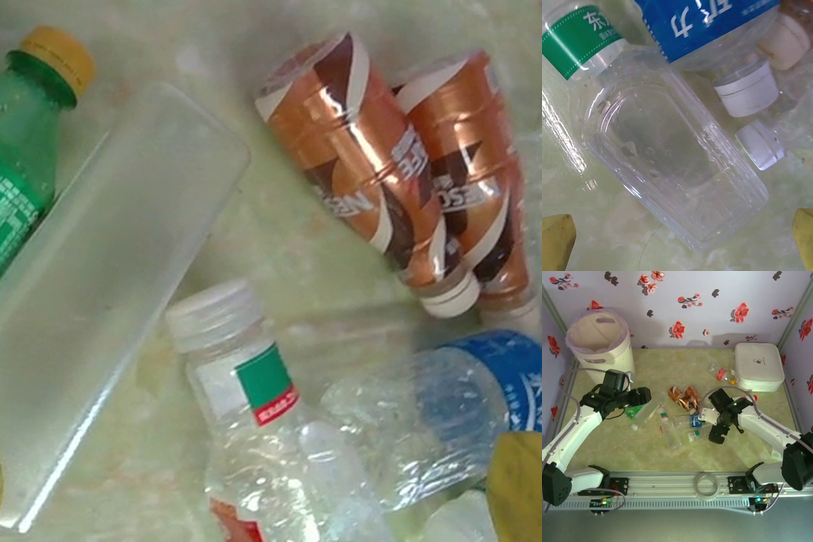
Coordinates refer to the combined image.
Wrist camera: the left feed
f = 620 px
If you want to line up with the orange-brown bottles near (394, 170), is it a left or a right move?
Right.
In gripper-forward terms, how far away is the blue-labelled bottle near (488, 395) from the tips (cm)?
~15.6 centimetres.
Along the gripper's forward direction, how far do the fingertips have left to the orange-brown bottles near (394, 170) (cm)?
~20.0 centimetres.
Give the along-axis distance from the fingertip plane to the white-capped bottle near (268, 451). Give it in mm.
~108 millimetres.
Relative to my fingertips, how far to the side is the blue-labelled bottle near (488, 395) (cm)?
Right by 11.9 centimetres.
